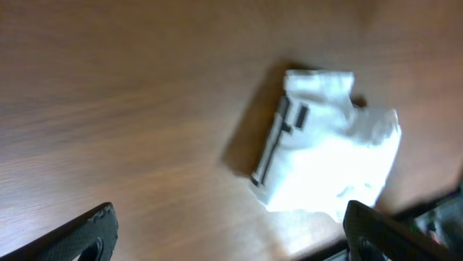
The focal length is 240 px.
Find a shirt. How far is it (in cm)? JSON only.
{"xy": [326, 145], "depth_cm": 25.0}
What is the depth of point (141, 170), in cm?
24.1
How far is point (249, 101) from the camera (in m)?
0.256
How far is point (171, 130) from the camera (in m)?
0.236
